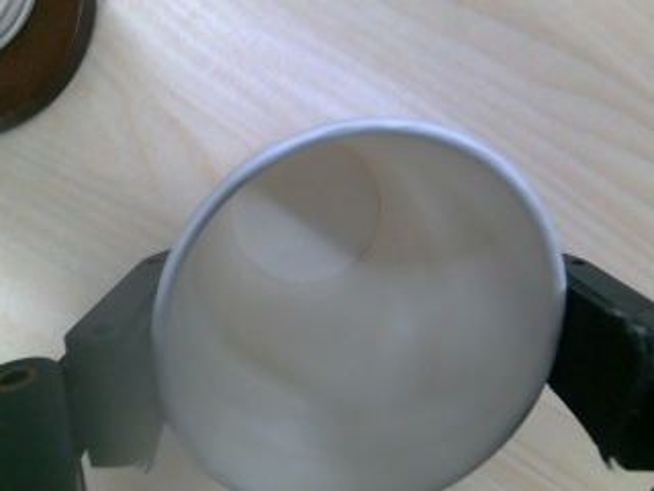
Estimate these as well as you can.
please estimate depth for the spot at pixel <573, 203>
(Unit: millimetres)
179 mm
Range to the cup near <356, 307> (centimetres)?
11.9 cm
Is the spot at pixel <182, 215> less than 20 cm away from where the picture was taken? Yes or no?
yes
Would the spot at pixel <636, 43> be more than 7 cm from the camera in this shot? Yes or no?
yes
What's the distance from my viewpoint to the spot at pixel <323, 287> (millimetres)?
134 mm
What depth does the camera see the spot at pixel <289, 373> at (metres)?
0.093 m
